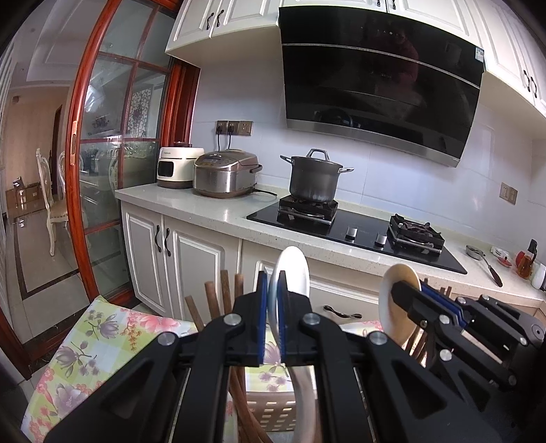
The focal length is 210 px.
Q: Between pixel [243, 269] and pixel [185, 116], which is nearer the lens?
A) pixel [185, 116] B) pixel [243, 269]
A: B) pixel [243, 269]
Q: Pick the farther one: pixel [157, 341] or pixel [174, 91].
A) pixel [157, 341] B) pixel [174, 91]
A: B) pixel [174, 91]
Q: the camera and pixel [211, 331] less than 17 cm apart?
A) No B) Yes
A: B) Yes
